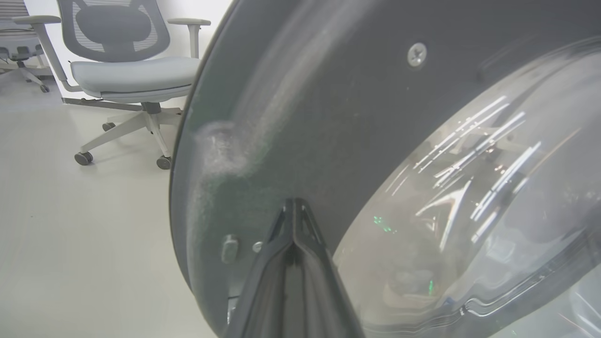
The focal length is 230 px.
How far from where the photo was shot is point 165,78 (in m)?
0.830

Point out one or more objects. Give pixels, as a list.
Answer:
- washing machine door (352,93)

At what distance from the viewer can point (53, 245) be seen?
616 mm

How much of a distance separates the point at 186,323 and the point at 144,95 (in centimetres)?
73.8

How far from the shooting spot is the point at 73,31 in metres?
0.893

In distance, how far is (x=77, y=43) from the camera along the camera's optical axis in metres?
0.911

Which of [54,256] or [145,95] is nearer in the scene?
[54,256]

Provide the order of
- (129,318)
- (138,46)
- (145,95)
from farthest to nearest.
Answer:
(138,46) → (145,95) → (129,318)

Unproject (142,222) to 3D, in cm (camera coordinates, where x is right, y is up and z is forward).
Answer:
(-48.4, -18.1, 71.2)

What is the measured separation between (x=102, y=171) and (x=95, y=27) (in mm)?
597

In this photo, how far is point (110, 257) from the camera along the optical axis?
0.606m

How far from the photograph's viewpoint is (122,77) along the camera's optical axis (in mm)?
764

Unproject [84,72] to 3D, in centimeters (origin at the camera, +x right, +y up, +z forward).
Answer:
(-72.3, 30.7, 75.4)

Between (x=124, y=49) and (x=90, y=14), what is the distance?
0.166 meters

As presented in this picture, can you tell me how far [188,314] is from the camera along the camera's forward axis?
20.34 inches

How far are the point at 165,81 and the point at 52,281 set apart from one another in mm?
664

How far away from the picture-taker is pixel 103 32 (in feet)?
3.091

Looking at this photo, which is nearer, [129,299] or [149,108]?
[129,299]
